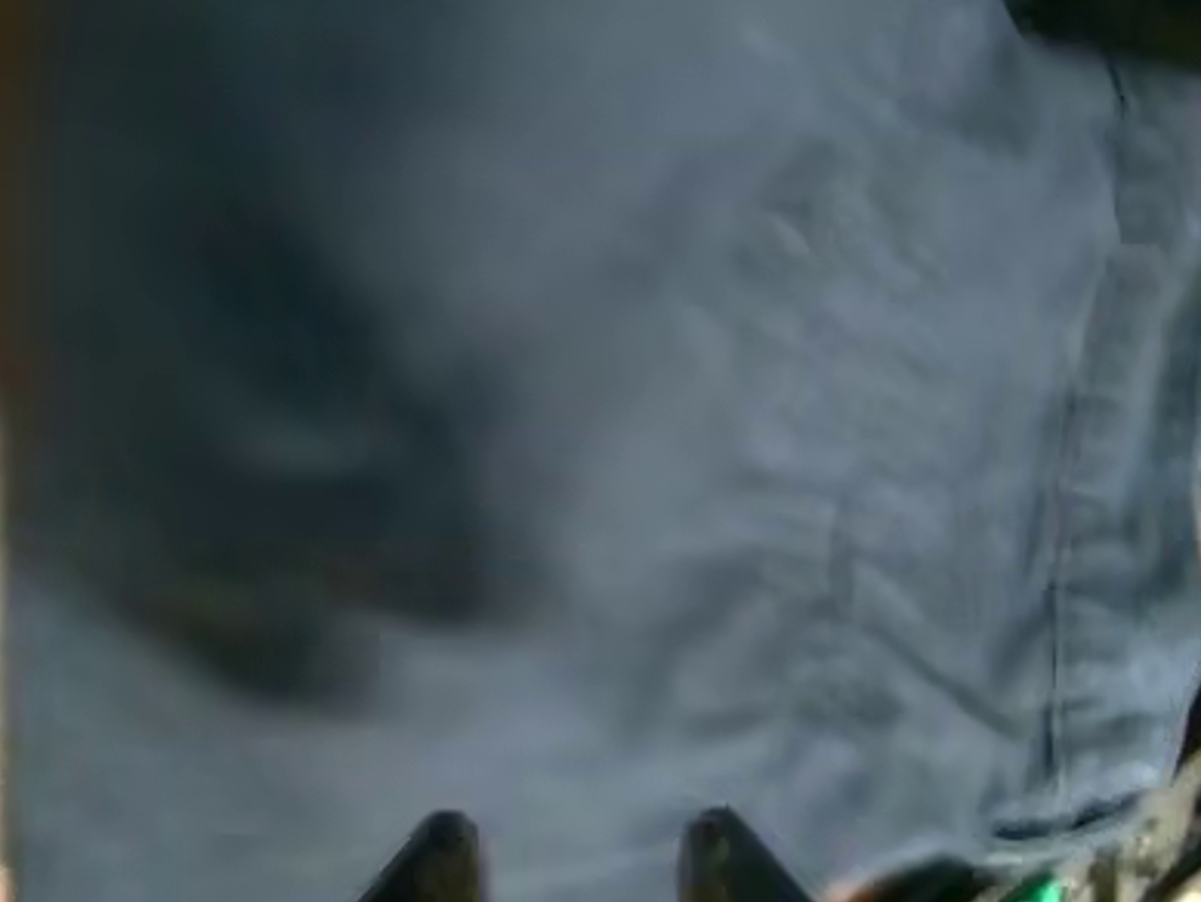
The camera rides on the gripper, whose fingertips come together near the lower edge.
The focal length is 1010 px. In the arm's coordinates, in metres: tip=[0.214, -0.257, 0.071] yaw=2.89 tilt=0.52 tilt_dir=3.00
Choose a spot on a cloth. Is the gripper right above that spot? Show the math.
Cloth: pixel (622, 304)
Going straight down, the gripper lands at: (326, 541)
Error right in the picture ≈ 0.053 m
Error up in the picture ≈ 0.033 m
Picture right, in the arm's axes = (cos(yaw), sin(yaw)) = (cos(2.89), sin(2.89)) = (-0.969, 0.249)
Picture up, in the arm's axes = (-sin(yaw), cos(yaw)) = (-0.249, -0.969)
Move = error right * picture right + error up * picture up = 0.053 * (-0.969, 0.249) + 0.033 * (-0.249, -0.969) = (-0.060, -0.019) m
New position = tip + move = (0.214, -0.257) + (-0.060, -0.019) = (0.154, -0.276) m
Length of the move = sqrt((-0.060)^2 + (-0.019)^2) = 0.063 m
Lined up (within 0.02 m)? 0.063 >= 0.02, so no
